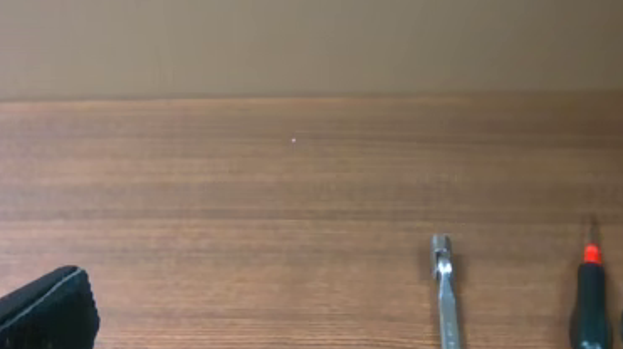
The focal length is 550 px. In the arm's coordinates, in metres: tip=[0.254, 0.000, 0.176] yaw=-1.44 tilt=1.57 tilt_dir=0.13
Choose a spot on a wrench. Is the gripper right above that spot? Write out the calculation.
Wrench: at (450, 317)
Where the gripper would land: below the picture
Offset right in the picture ≈ 0.054 m
Offset up in the picture ≈ 0.170 m
Picture right, in the arm's axes = (cos(yaw), sin(yaw)) = (cos(-1.44), sin(-1.44)) = (0.130, -0.991)
Picture up, in the arm's axes = (-sin(yaw), cos(yaw)) = (0.991, 0.130)
Move = offset right × picture right + offset up × picture up = 0.054 × (0.130, -0.991) + 0.170 × (0.991, 0.130) = (0.175, -0.031) m
Target = tip + move = (0.254, 0.000) + (0.175, -0.031) = (0.429, -0.031) m
Length of the move = √(0.175² + (-0.031)²) = 0.178 m
Lined up (within 0.02 m)? 0.178 ≥ 0.02, so no
